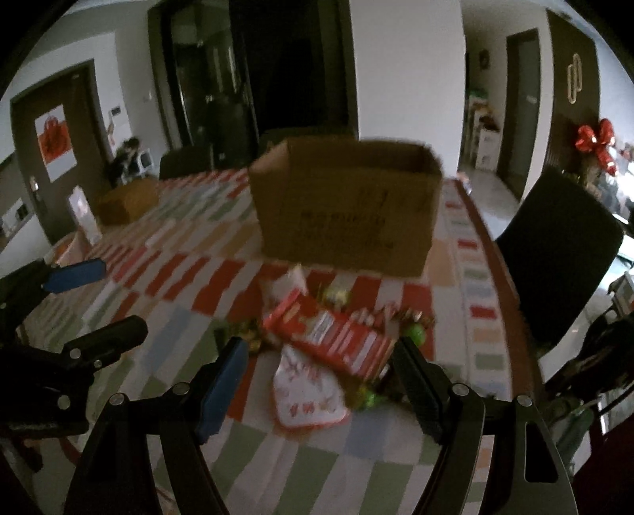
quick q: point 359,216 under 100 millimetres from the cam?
No.
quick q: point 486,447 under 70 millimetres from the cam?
No.
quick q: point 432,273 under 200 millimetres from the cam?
No.
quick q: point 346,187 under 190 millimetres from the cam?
No.
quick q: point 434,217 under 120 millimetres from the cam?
No.
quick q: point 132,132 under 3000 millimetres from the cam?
Yes.
